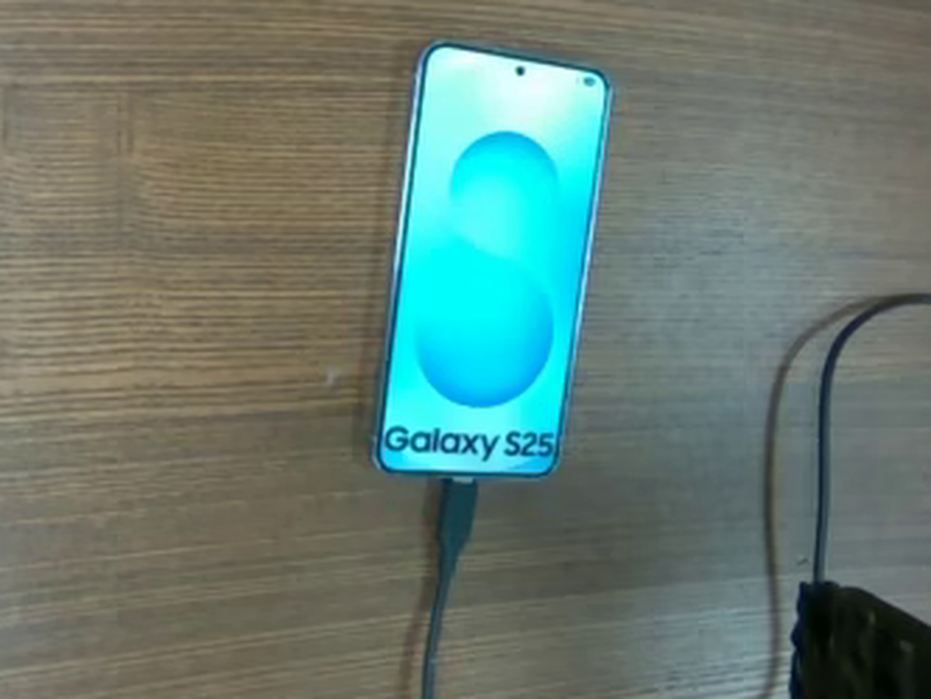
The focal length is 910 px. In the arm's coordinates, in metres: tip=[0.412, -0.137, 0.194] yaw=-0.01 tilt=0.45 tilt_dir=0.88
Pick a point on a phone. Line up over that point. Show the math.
Phone: at (507, 110)
Going straight down, the gripper lands at: (195, 340)
Error right in the picture ≈ 0.103 m
Error up in the picture ≈ 0.077 m
Picture right, in the arm's axes = (cos(yaw), sin(yaw)) = (cos(-0.01), sin(-0.01)) = (1.000, -0.010)
Picture up, in the arm's axes = (-sin(yaw), cos(yaw)) = (0.010, 1.000)
Move = error right * picture right + error up * picture up = 0.103 * (1.000, -0.010) + 0.077 * (0.010, 1.000) = (0.104, 0.076) m
New position = tip + move = (0.412, -0.137) + (0.104, 0.076) = (0.516, -0.061) m
Distance to move = sqrt(0.104^2 + 0.076^2) = 0.129 m
Lined up to begin with (within 0.02 m)? 0.129 >= 0.02, so no
